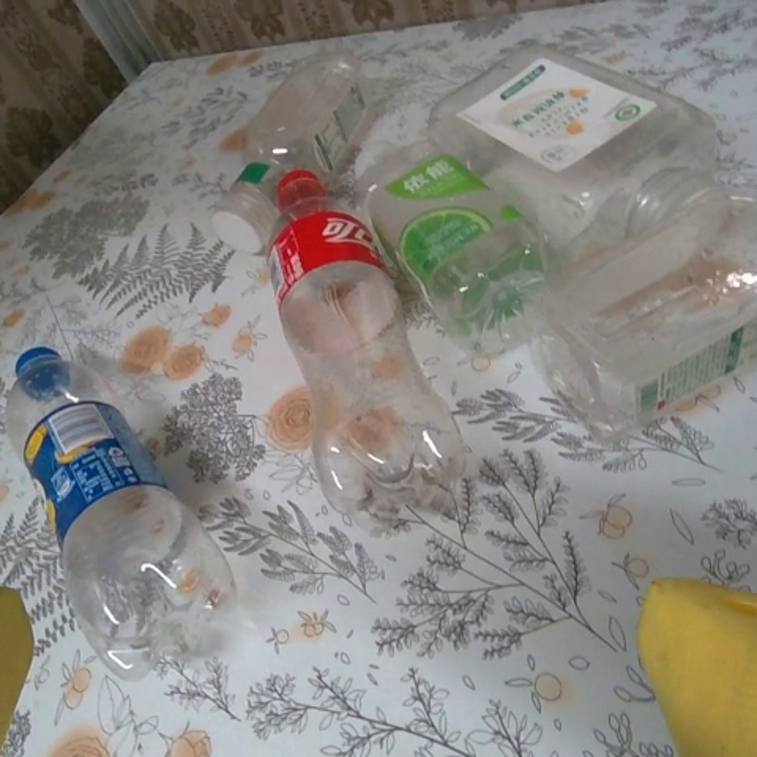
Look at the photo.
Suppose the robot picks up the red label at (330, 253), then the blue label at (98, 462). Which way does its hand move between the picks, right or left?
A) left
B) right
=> A
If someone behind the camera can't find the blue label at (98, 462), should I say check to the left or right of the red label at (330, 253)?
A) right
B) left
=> B
